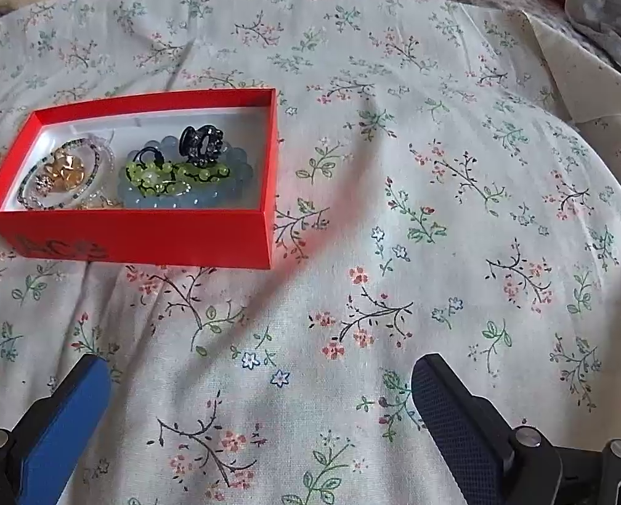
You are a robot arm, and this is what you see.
Input: i need the depth for point (122, 417)
(1) 6.4 inches
(2) 1.6 inches
(3) 3.2 inches
(4) 13.0 inches
Output: 1
Input: Point (486, 126) or the red box @ (151, 230): which one is farther away from the camera?
(1) point (486, 126)
(2) the red box @ (151, 230)
Output: 1
Input: What's the camera's distance to point (174, 387)?
(1) 7.0 inches
(2) 2.5 inches
(3) 11.5 inches
(4) 4.2 inches
Output: 1
Input: What is the depth value of point (254, 409)?
(1) 1.5 inches
(2) 3.2 inches
(3) 6.9 inches
Output: 3
Input: Quick one: depth of point (320, 425)?
(1) 4.1 inches
(2) 2.4 inches
(3) 6.8 inches
Output: 3
Input: So is point (384, 421) further from the camera than 13 inches, would you say?
(1) Yes
(2) No
Output: 2
Input: Say whether point (25, 285) is located less than 3.3 inches from the camera that shot this.
(1) Yes
(2) No
Output: 2
